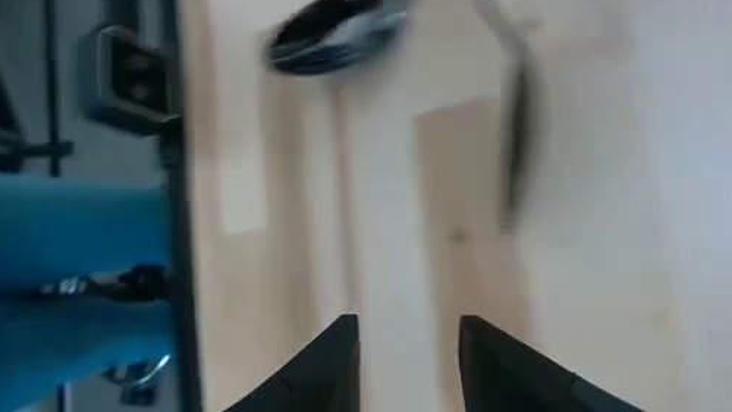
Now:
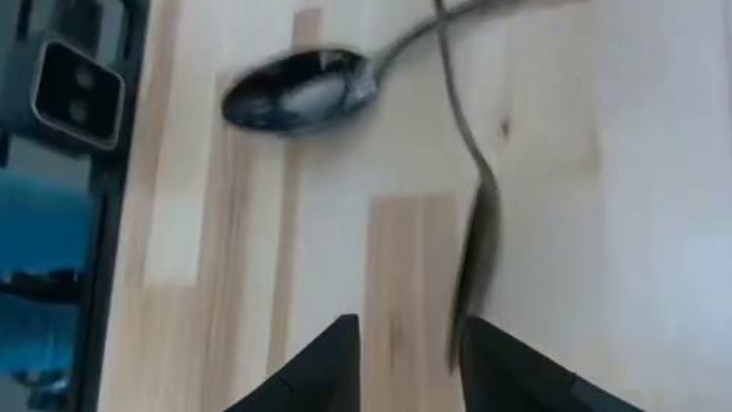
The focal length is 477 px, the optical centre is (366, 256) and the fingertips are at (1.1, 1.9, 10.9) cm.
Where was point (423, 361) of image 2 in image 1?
[480, 245]
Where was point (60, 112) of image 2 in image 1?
[125, 93]
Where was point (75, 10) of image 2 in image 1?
[120, 2]
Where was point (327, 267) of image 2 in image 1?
[383, 190]
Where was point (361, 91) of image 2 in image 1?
[391, 13]
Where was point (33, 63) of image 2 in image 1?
[94, 56]
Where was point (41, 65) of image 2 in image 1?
[108, 53]
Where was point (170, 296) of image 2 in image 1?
[247, 243]
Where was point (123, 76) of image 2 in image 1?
[168, 57]
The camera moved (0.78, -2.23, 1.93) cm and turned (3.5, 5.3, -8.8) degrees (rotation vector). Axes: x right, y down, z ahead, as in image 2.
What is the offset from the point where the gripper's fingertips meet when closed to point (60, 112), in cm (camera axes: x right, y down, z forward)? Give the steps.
Same point in image 1: (125, 93)
Lens distortion: small
Without the rotation = (125, 93) rotated by (-3.5, -5.3, 8.8) degrees = (100, 79)
Shift in x = 100 - 60 = 40 px
Pixels from centre = 100 - 366 = -266 px
Depth = (focal length * move right - pixels from centre * move ahead) / shift = (477 * 0.78 - (-266) * 1.93) / 40 = (372.06 - (-513.38)) / 40 = 885.44 / 40 = 22.1 cm
Right of the camera: about -14.3 cm
Down from the camera: about -6.8 cm
Offset = (right, down, depth) - fingertips = (-14.3, -6.8, 22.1) - (1.1, 1.9, 10.9) = (-15.4, -8.7, 11.2) cm
Would closing now pinch that exact spot? no
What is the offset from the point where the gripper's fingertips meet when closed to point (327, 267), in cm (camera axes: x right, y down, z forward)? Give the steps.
Same point in image 1: (383, 190)
Lens distortion: small
Without the rotation = (383, 190) rotated by (-3.5, -5.3, 8.8) degrees = (347, 219)
Shift in y = 219 - 267 = -48 px
Pixels from centre = 219 - 256 = -37 px
Depth = (focal length * move down - pixels from centre * move ahead) / shift = (477 * (-2.23) - (-37) * 1.93) / (-48) = (-1063.71 - (-71.41)) / (-48) = -992.3 / (-48) = 20.7 cm
Right of the camera = (x - centre x) * depth / focal length = (327 - 366) * 20.7 / 477 = -1.7 cm
Down from the camera = (y - centre y) * depth / focal length = (267 - 256) * 20.7 / 477 = 0.5 cm
Offset = (right, down, depth) - fingertips = (-1.7, 0.5, 20.7) - (1.1, 1.9, 10.9) = (-2.8, -1.4, 9.8) cm
Would closing now pinch that exact spot? no
